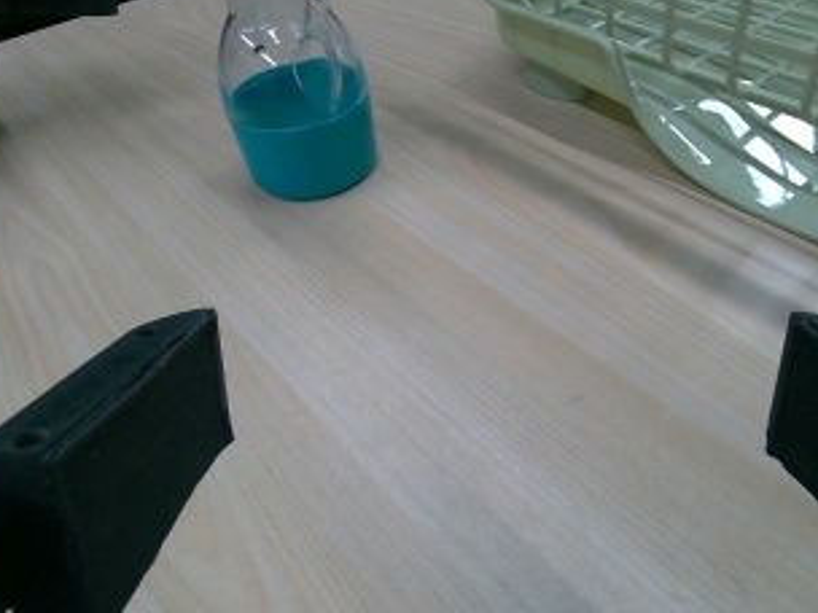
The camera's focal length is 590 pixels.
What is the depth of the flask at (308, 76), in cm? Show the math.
Physical size ≈ 6.1 cm
Edge pixels: (222, 91), (362, 68)
Size in pixels = √((362 − 222)² + (91 − 68)²) = 142 px
Depth = focal length × physical size / size in pixels = 590 × 6.1 / 142 = 25.3 cm
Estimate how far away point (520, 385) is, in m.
0.195
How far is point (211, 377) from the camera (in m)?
0.088
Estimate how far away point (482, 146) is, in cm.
29.5
